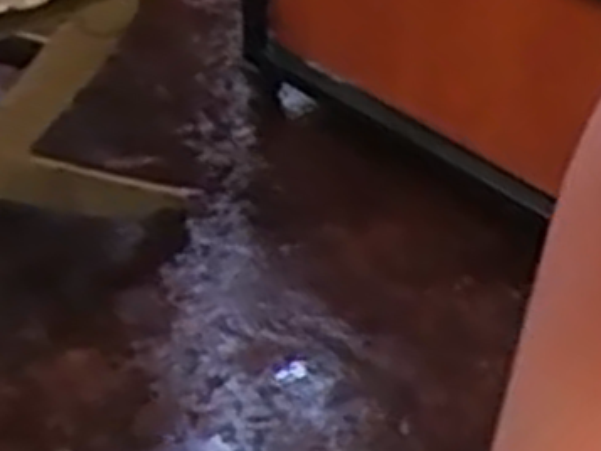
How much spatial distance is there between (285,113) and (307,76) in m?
0.064

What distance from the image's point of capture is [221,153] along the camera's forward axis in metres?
1.722

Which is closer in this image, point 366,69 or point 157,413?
point 157,413

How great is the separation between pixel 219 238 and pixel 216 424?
29.0cm

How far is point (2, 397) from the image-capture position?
135.7 cm

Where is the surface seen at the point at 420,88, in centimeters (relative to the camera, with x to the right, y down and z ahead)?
(14.4, -16.5, 157.7)

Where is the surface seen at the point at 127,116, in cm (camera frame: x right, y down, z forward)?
(-23.5, -14.9, 181.9)

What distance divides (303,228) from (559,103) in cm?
33.5

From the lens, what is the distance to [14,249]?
147.1 centimetres

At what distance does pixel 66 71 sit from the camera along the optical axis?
54.37 inches

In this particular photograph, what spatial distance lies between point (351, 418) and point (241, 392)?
11.5 cm

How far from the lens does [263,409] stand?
1317 millimetres

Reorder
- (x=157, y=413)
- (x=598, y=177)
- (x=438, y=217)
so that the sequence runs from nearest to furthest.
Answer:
1. (x=598, y=177)
2. (x=157, y=413)
3. (x=438, y=217)

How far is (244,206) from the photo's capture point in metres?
1.573

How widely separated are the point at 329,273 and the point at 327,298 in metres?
0.044

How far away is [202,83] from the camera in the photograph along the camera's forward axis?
1.805m

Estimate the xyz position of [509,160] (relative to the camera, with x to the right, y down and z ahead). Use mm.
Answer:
(251, -78, 1569)

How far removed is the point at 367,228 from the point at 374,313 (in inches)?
5.89

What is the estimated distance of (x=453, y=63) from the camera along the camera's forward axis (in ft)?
5.002

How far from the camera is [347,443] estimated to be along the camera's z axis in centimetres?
127.9

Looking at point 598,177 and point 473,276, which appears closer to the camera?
point 598,177

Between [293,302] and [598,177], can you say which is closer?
[598,177]

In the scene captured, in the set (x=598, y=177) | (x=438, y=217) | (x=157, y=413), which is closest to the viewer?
(x=598, y=177)
